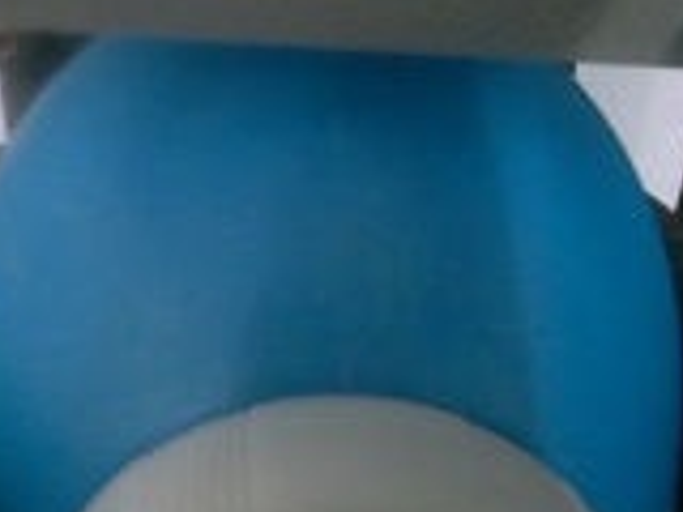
What's the camera's distance to the spot at pixel column 429, row 364?
Answer: About 0.068 metres from the camera.
In this picture, how far from the camera is the spot at pixel column 518, row 416?
Answer: About 0.069 metres.
What is the distance between the camera and the spot at pixel column 134, row 317?
Answer: That's 0.066 metres.
What's the camera's distance to the spot at pixel column 296, row 177?
Answer: Roughly 0.068 metres.
